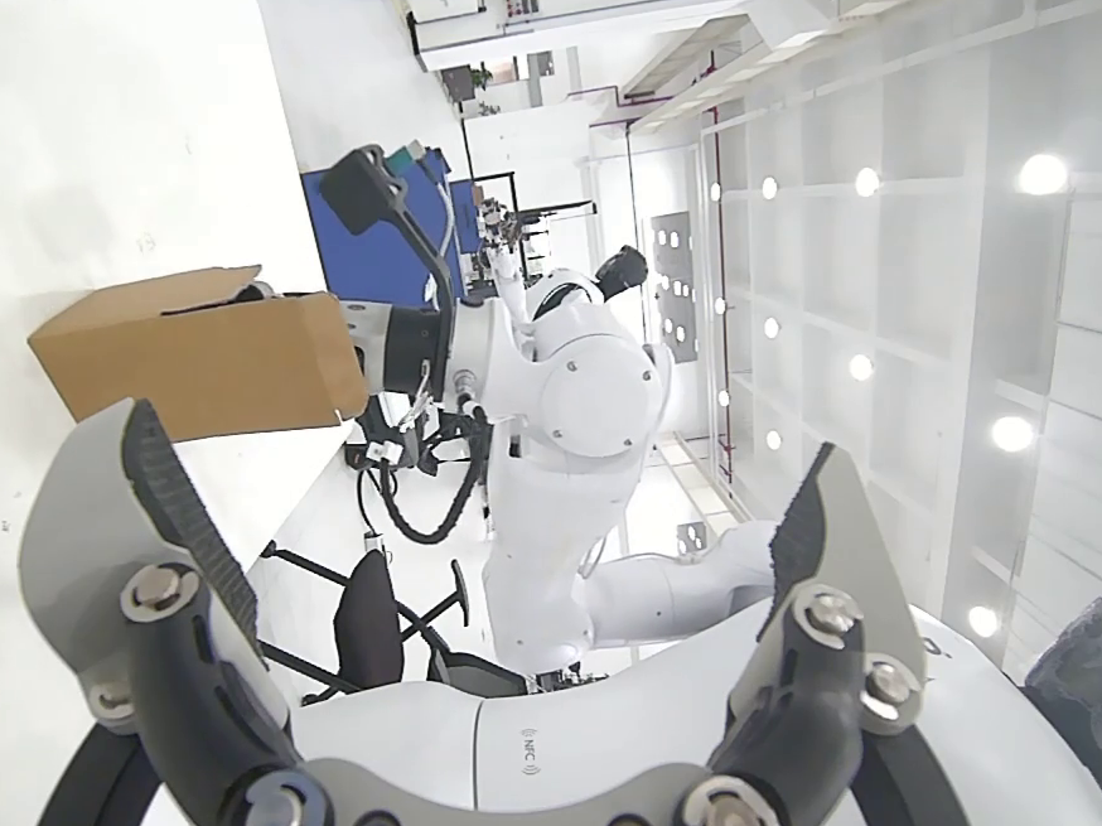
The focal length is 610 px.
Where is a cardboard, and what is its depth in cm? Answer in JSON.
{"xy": [276, 363], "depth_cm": 33.4}
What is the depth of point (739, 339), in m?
7.457
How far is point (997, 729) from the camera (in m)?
0.363
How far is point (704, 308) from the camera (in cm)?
721.9
